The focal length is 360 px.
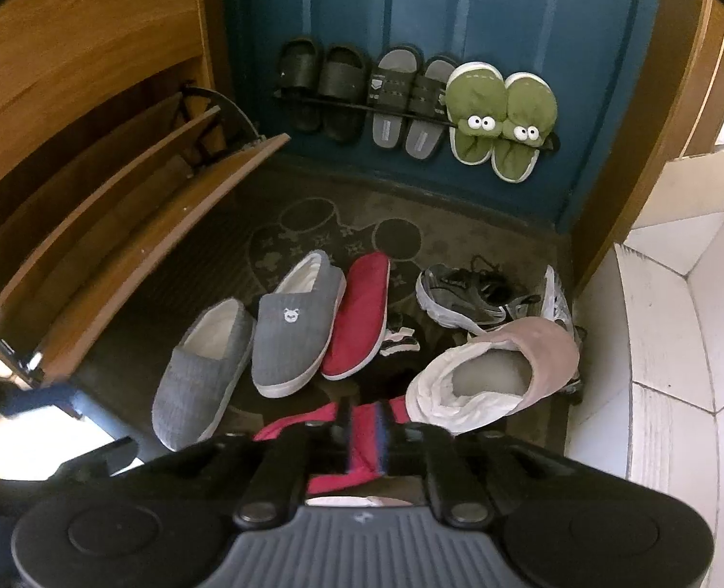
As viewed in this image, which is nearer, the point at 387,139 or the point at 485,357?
the point at 485,357

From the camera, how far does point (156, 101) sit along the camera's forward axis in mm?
614

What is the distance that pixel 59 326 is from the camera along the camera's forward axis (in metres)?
0.421

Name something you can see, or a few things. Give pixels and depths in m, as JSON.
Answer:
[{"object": "doormat", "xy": [311, 219], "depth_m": 0.797}, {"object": "open wooden shoe cabinet", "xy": [133, 219], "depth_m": 0.621}]

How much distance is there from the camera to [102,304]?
13.95 inches

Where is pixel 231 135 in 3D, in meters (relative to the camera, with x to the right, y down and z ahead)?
(-0.270, -0.336, 0.665)

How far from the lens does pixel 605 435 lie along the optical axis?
1.232ft

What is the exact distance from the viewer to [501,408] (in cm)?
38.2

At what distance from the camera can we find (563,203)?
0.758m

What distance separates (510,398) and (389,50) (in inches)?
28.89

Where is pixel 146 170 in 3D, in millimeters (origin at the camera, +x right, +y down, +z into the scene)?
(-393, -235, 546)

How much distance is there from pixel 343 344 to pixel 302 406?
113 mm

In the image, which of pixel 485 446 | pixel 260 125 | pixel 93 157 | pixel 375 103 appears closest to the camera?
pixel 485 446

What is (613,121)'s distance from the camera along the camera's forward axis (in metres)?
0.548

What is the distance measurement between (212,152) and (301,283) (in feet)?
1.299

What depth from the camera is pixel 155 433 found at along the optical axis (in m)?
0.469

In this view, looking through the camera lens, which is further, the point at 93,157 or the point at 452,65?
the point at 452,65

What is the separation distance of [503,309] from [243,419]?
1.379 feet
